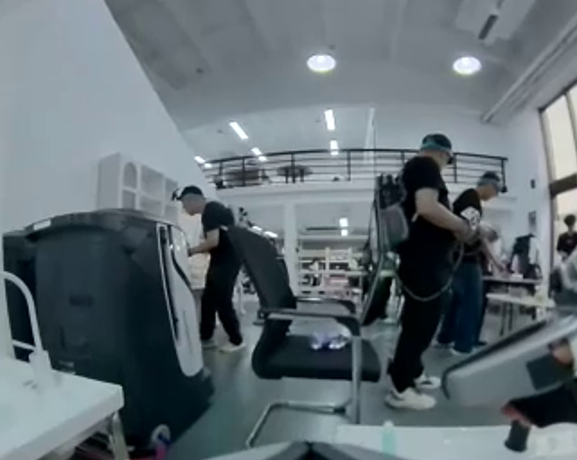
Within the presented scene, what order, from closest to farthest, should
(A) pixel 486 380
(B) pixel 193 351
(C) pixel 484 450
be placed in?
1. (A) pixel 486 380
2. (C) pixel 484 450
3. (B) pixel 193 351

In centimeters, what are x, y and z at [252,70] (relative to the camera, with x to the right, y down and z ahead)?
(-79.5, -357.7, 601.2)

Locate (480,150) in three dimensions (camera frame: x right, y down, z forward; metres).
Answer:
(4.256, -2.045, 5.545)

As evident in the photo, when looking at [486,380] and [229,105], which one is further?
[229,105]

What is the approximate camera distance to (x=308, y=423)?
1106 mm

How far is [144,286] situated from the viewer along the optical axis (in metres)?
1.02

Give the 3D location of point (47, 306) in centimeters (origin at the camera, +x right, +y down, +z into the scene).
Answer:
(-99.4, 24.5, 88.5)

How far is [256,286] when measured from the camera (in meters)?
0.96

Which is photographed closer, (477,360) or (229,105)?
(477,360)

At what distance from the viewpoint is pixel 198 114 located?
6.92 m

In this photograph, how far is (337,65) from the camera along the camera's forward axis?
5.65m

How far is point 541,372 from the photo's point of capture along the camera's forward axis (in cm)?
10.9

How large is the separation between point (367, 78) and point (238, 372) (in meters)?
6.17

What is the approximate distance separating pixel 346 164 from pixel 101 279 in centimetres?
581.4

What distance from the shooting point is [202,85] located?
639.5cm

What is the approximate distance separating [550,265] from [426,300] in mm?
4620

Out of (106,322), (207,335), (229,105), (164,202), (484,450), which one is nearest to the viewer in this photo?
(484,450)

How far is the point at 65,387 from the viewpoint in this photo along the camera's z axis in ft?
1.75

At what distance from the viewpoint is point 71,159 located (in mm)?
2006

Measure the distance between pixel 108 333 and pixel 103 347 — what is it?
0.06m

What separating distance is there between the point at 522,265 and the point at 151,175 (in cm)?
603.3

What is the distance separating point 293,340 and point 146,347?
673mm

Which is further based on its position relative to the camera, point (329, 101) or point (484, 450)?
point (329, 101)
